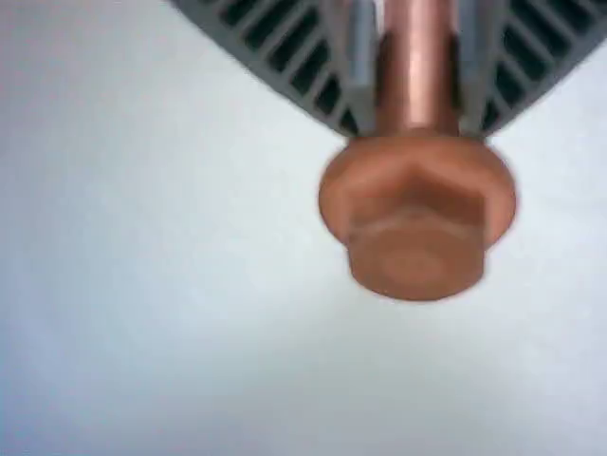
| farther from lens, the surface at (544,218) or the surface at (239,314) | the surface at (239,314) |
| the surface at (25,295) distance to camera | 0.201 m |
| greater camera distance (the surface at (51,358), the surface at (212,135)) | the surface at (51,358) |
| distance camera to the surface at (277,131) | 0.140 m |
| the surface at (52,193) z-depth | 0.168 m |
